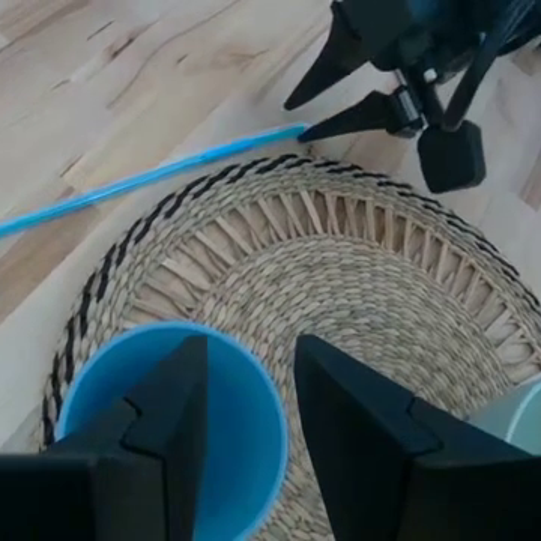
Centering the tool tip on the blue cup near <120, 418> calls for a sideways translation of 2 cm to the left.
